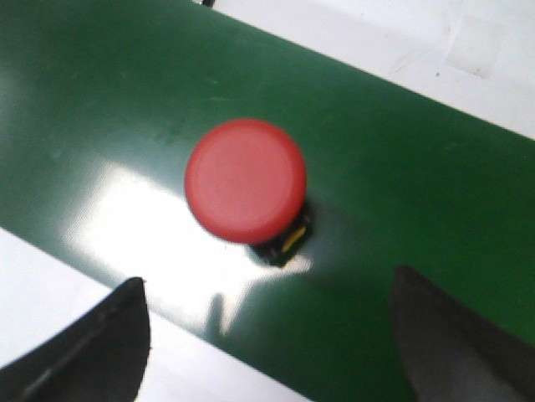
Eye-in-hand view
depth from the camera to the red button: 121 mm
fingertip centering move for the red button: left by 8 mm / up by 34 mm
